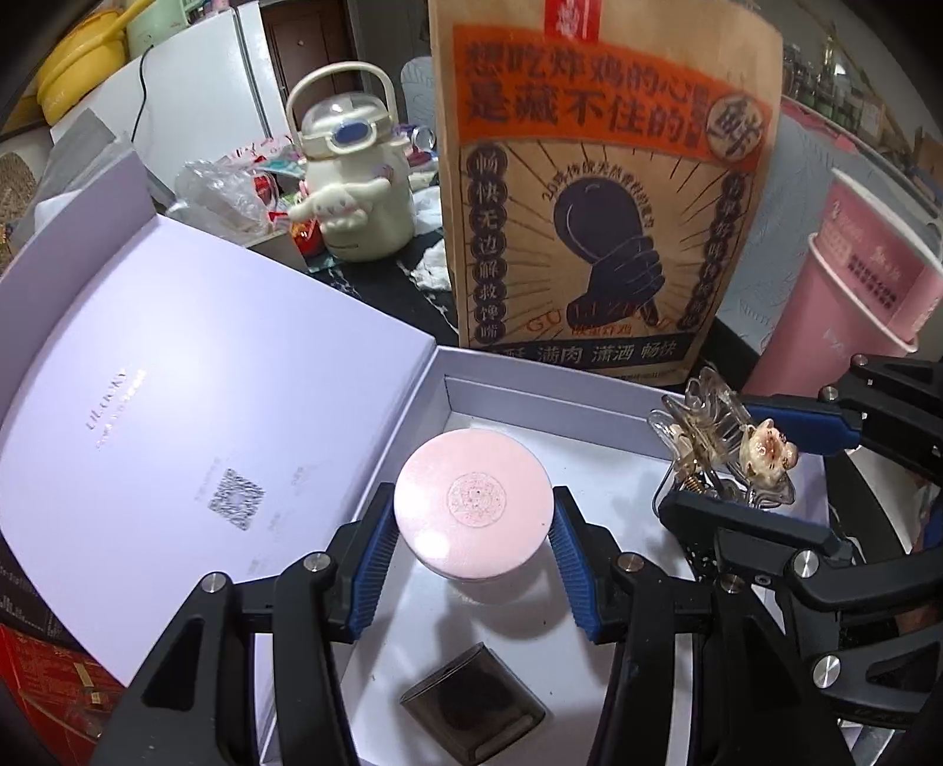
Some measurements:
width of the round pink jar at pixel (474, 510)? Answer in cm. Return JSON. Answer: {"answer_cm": 4.8}
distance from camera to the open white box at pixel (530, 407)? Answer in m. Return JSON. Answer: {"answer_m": 0.191}
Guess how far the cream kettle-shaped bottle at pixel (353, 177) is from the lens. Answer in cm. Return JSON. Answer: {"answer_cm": 24.0}
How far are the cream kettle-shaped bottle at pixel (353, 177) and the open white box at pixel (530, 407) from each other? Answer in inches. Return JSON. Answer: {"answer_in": 8.9}
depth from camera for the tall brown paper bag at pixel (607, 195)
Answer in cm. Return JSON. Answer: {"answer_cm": 12.1}
